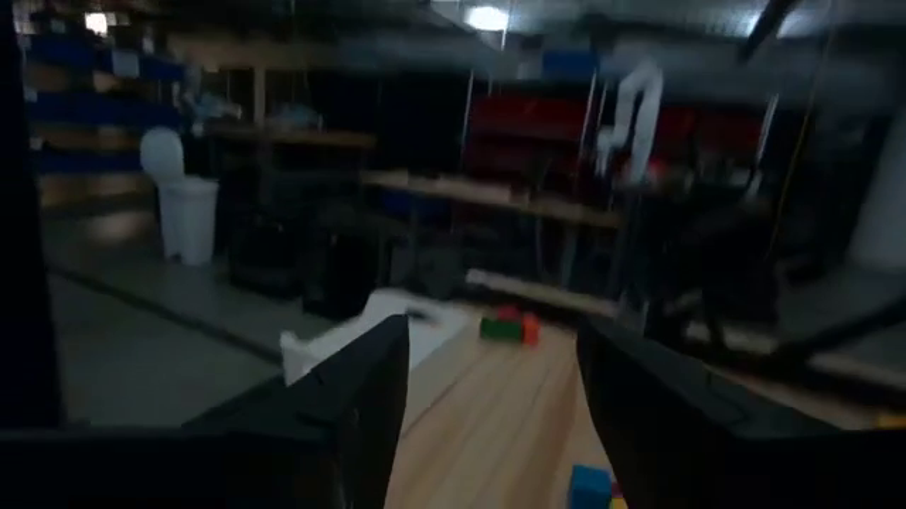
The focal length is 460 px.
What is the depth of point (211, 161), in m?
3.448
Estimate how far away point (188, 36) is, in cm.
444.4
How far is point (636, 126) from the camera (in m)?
2.529
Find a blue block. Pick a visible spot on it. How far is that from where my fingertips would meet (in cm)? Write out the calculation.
Where the fingertips would meet: at (498, 338), depth ≈ 11.0 cm
Blue block: at (589, 481), depth ≈ 38.0 cm
Forward = object depth - fingertip depth = 38.0 - 11.0 = 27.0 cm
Right of the fingertips ≈ 10.1 cm
Down from the fingertips ≈ 16.7 cm
Distance = √(forward² + right² + down²) = √(27.0² + 10.1² + 16.7²) = 33.3 cm
